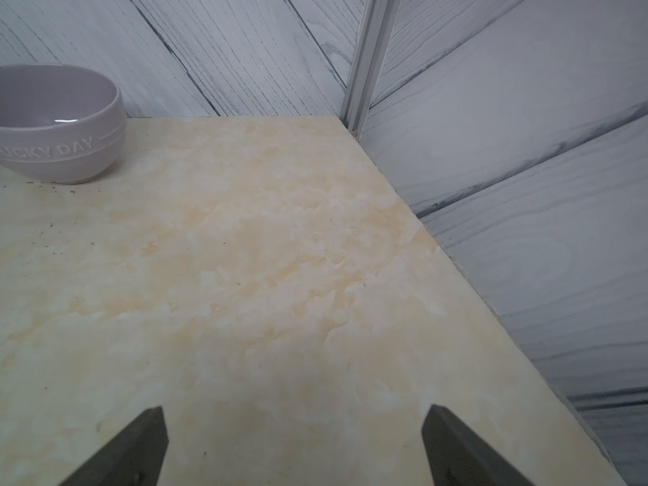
[request] Do you think the spot at [287, 88] or the spot at [4, 368] is closer to the camera? Answer in a sentence.
[reply] The spot at [4, 368] sits closer.
[request] How far is it from the spot at [4, 368] over to the spot at [287, 88]? Tell me briefly.
[reply] Around 42 cm.
[request] the depth at the spot at [116, 452]? Answer in a sentence.
[reply] Its depth is about 6 cm.
[request] Camera-to-spot at [554, 416] range? Answer in a sentence.
[reply] I'd say 20 cm.
[request] Range to the spot at [137, 367]? Tell me briefly.
[reply] Maybe 15 cm.
[request] From the camera, how far is the spot at [527, 79]? Tell me briefly.
[reply] Somewhere near 27 cm.
[request] How far away does the spot at [31, 254] sit from the point where this was shot? Answer in a sentence.
[reply] That's 18 cm.
